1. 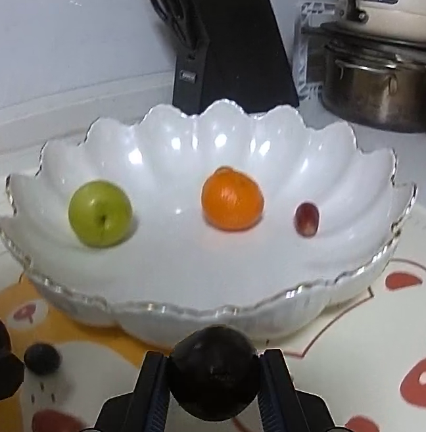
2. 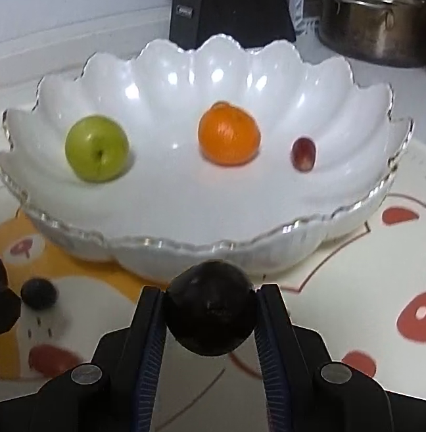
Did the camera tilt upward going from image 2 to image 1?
yes
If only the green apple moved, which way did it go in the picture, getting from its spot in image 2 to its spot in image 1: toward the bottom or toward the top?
toward the bottom
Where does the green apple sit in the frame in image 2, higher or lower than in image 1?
higher
